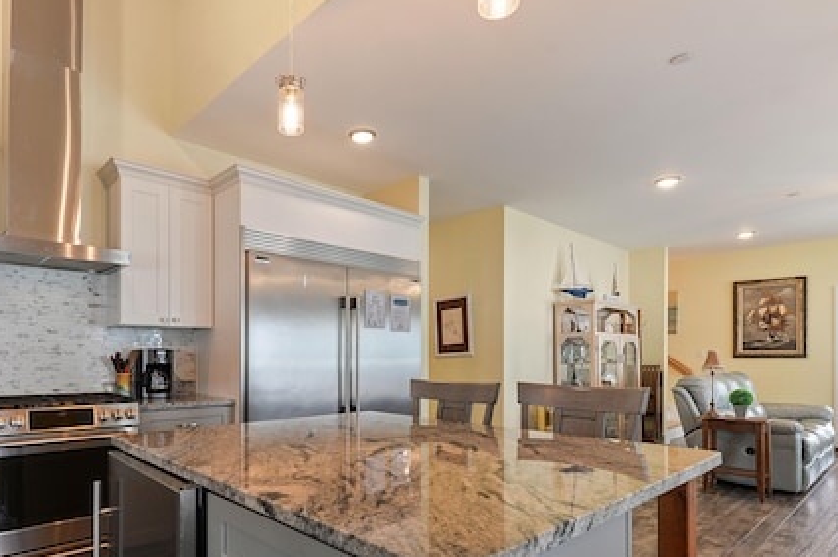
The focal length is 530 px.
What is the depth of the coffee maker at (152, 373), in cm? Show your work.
Endpoints: (152, 347), (152, 399)
Real size ≈ 33.1 cm
Size in pixels = 399 - 347 = 52 px
Depth = focal length * real size / size in pixels = 530 * 33.1 / 52 = 337.4 cm
